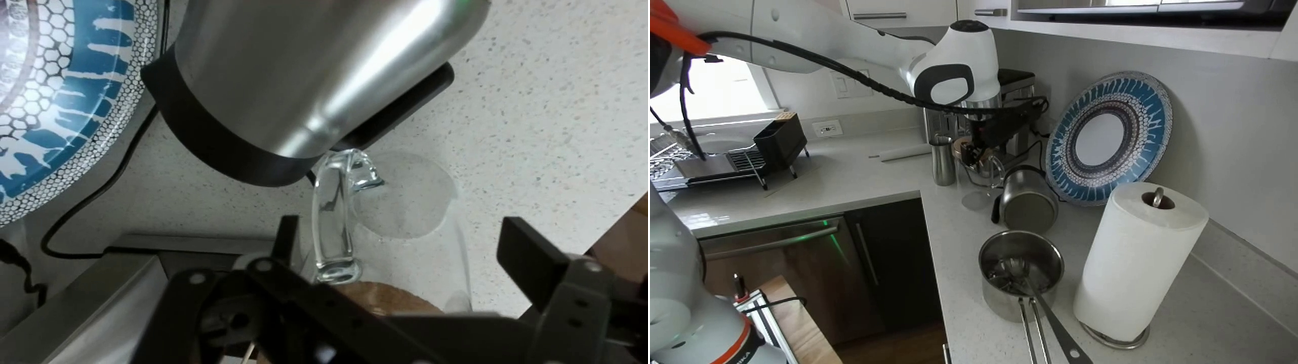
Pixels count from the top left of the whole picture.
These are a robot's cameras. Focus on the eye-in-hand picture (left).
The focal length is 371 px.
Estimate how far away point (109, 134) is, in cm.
36.9
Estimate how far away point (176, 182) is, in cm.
42.0
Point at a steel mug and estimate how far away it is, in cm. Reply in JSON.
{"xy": [304, 76], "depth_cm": 19.9}
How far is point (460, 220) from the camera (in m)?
0.355
